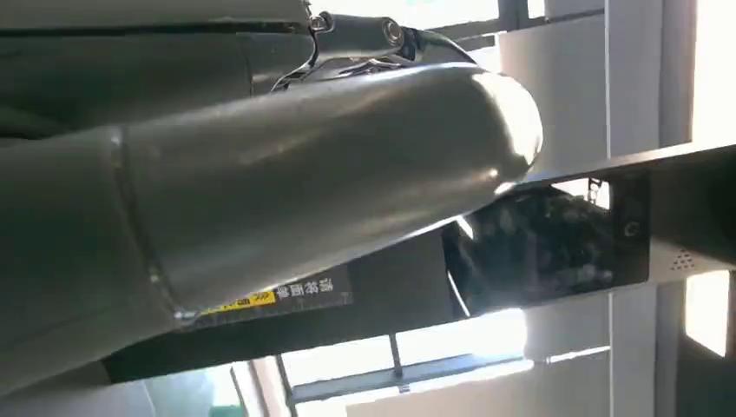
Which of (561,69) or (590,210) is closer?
(590,210)

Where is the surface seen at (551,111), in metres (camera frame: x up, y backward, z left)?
(0.481, -1.802, -0.861)

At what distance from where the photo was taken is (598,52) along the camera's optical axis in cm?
173.2

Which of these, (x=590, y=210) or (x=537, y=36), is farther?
(x=537, y=36)

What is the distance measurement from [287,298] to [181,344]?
12.1cm

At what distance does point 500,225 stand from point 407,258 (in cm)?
10.1

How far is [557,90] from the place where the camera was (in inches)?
70.01

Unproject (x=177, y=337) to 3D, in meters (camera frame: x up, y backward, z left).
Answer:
(-0.130, -0.376, 0.201)

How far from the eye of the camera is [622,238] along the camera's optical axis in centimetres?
38.8

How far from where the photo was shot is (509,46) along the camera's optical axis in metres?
1.745

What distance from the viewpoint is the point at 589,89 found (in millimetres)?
1770

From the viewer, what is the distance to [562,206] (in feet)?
1.247

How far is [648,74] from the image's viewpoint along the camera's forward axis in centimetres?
170.3

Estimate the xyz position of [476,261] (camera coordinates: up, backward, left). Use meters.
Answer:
(-0.053, -0.384, -0.105)

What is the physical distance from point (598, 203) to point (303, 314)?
324 mm

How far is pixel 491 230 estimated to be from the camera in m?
0.380

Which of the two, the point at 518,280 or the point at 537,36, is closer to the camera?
the point at 518,280

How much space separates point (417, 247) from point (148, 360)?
11.82 inches

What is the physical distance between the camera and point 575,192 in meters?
0.378

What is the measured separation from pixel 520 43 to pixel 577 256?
1.658 m

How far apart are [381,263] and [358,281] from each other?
0.030 m
